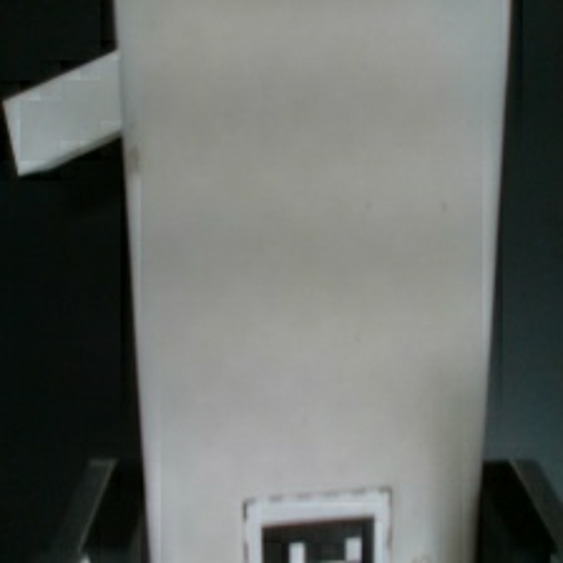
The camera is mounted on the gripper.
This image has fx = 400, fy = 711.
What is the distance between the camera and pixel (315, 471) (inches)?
2.8 in
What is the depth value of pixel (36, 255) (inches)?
9.0 in
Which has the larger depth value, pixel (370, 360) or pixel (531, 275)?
pixel (531, 275)
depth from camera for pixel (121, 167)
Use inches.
8.8 in
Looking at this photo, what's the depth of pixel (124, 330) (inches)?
9.2 in
